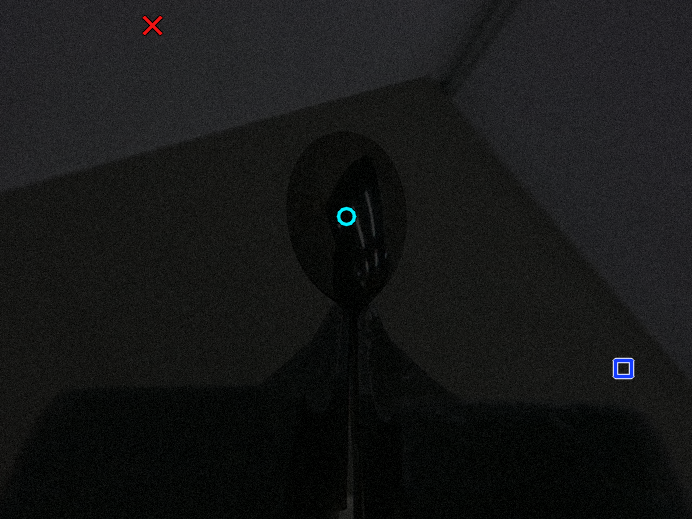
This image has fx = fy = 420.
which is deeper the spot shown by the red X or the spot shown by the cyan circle spot shown by the red X
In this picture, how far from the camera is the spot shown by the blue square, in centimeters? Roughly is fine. 49
